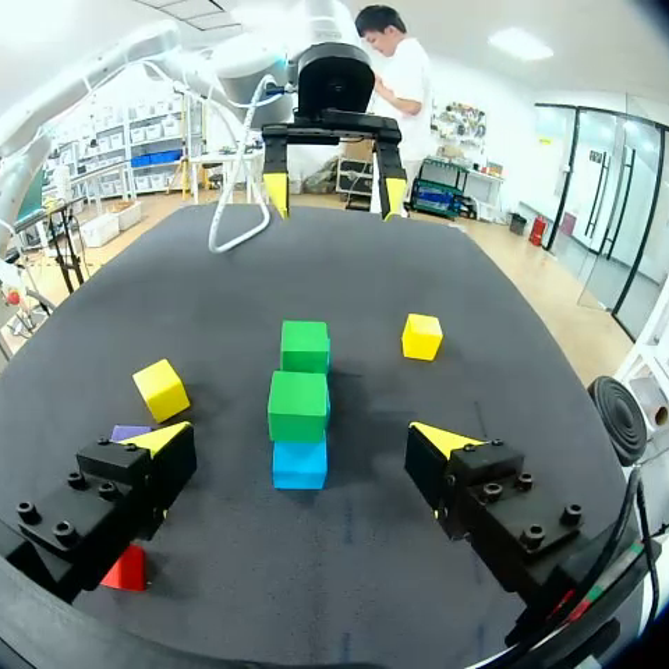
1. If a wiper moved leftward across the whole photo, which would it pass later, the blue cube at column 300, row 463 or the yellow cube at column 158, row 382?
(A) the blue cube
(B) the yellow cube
(B) the yellow cube
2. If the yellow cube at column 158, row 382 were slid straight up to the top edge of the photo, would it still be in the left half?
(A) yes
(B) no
(A) yes
